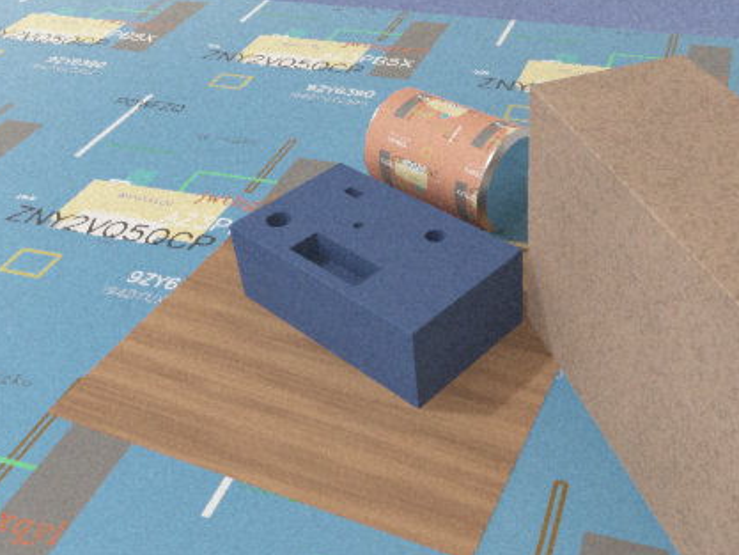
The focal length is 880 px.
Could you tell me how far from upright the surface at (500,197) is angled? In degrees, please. 0
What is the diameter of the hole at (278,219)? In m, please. 0.016
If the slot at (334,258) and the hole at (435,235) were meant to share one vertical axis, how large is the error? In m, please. 0.060
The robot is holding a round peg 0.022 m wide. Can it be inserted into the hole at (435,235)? nope
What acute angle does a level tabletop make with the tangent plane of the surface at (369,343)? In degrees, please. 90
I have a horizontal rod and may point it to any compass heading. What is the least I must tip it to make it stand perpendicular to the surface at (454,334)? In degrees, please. 0
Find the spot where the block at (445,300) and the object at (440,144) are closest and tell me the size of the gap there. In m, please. 0.033
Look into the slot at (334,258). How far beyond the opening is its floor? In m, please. 0.017
